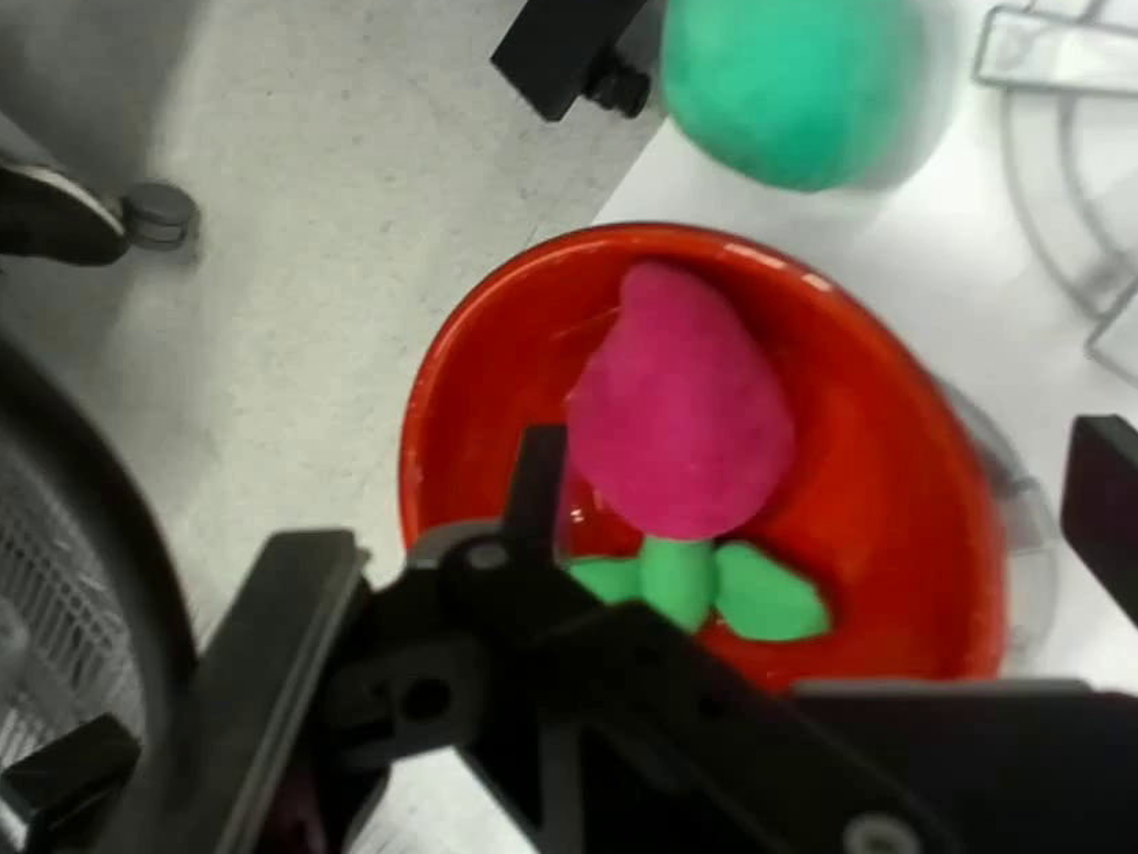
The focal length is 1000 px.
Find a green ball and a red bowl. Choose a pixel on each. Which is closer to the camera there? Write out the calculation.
Green ball: at (789, 57), depth ~ 22.4 cm
Red bowl: at (880, 524), depth ~ 27.3 cm
Compare the depths: 22.4 < 27.3
Answer: green ball
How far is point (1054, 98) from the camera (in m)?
0.241
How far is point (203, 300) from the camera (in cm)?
112.5
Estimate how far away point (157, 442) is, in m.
1.206
